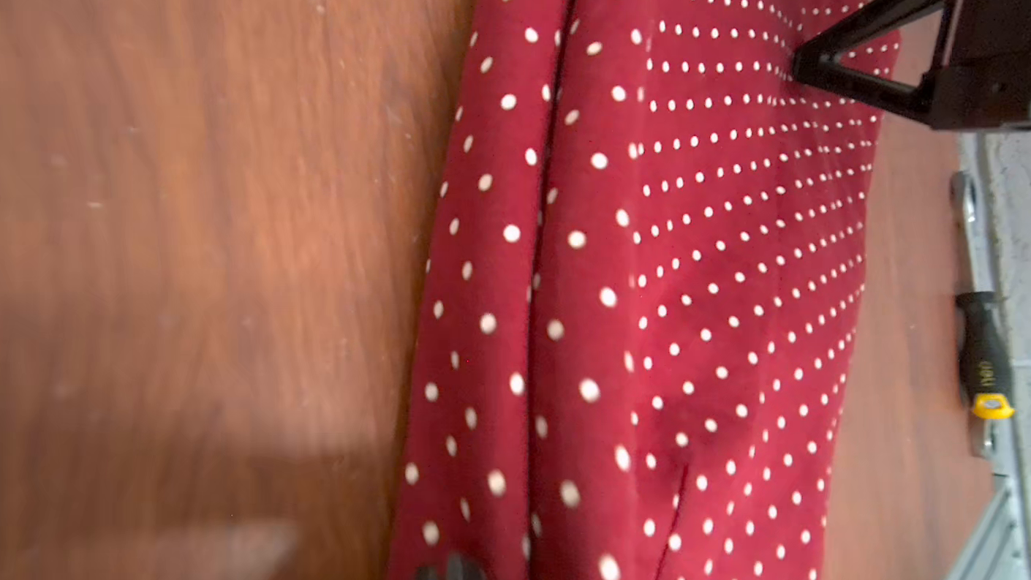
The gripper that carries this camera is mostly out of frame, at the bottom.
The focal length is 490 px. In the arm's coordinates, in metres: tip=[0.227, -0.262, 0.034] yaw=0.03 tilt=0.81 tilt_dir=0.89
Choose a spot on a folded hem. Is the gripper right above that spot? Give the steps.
Folded hem: pixel (489, 304)
Spot straight below the gripper: (446, 565)
Error right in the picture ≈ 0.009 m
Error up in the picture ≈ 0.049 m
Picture right, in the arm's axes = (cos(yaw), sin(yaw)) = (cos(0.03), sin(0.03)) = (1.000, 0.030)
Picture up, in the arm's axes = (-sin(yaw), cos(yaw)) = (-0.030, 1.000)
Move = error right * picture right + error up * picture up = 0.009 * (1.000, 0.030) + 0.049 * (-0.030, 1.000) = (0.008, 0.049) m
New position = tip + move = (0.227, -0.262) + (0.008, 0.049) = (0.235, -0.213) m
Distance to move = sqrt(0.008^2 + 0.049^2) = 0.050 m
Lined up (within 0.02 m)? 0.050 >= 0.02, so no
